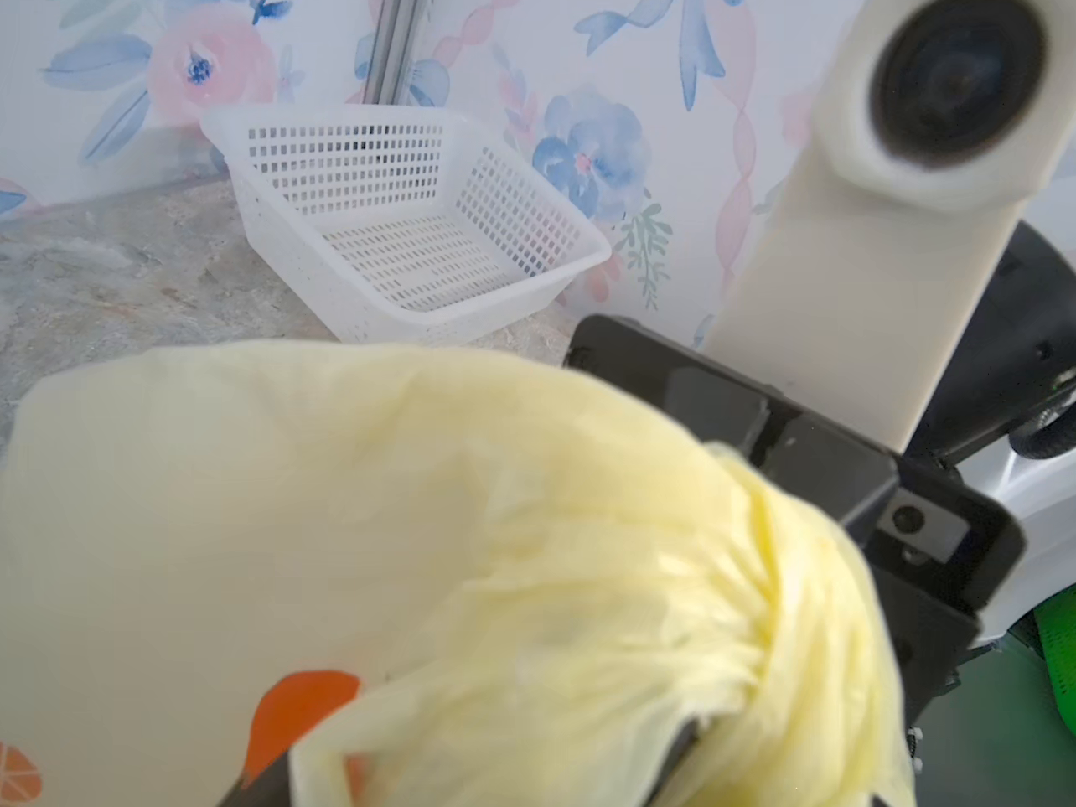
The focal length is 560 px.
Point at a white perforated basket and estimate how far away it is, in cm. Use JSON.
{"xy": [399, 218], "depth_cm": 66.6}
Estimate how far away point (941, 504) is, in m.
0.11
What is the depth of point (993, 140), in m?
0.08
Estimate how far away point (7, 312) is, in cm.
39.5
